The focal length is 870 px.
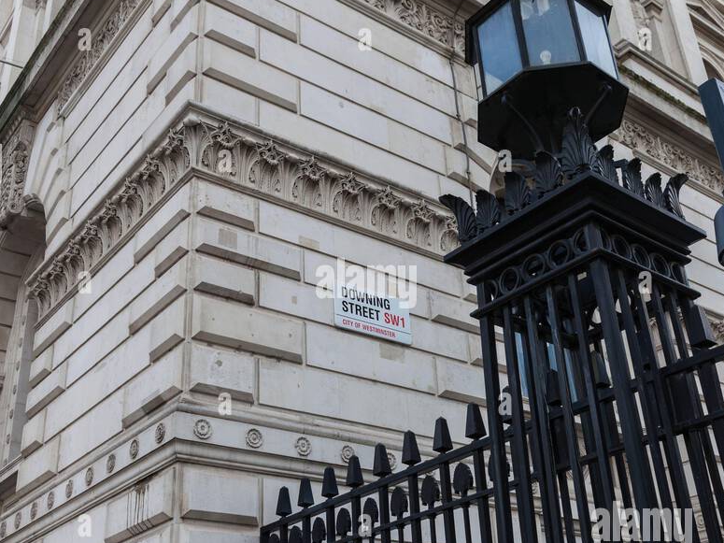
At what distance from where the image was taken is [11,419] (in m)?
13.6

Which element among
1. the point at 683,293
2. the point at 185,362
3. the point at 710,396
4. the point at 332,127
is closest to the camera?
the point at 710,396

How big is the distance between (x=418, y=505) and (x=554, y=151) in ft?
6.91

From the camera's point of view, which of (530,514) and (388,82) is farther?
(388,82)

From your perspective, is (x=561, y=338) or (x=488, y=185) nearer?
(x=561, y=338)

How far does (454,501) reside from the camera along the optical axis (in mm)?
4734

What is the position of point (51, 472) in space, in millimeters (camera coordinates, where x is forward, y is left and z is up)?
(9572, 3465, -2246)

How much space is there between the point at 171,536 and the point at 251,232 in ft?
10.5

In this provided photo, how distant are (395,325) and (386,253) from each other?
95cm

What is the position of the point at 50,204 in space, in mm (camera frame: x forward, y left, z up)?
(12469, 4437, 950)

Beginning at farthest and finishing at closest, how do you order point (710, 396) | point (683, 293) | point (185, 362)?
point (185, 362)
point (683, 293)
point (710, 396)

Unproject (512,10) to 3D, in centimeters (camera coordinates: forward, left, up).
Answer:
(464, -79, 136)

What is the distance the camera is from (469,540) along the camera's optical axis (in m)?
4.96

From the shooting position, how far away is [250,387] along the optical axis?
7968 millimetres

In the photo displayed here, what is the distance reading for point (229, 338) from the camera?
8053 millimetres

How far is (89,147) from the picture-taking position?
465 inches

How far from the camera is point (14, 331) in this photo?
14.9 meters

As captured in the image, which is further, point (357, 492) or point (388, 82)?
point (388, 82)

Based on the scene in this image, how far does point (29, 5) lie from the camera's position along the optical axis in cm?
1960

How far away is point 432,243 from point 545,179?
6.19 m

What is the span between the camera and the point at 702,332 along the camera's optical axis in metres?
3.58

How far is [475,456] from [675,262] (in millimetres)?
1401

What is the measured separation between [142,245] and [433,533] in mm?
5602
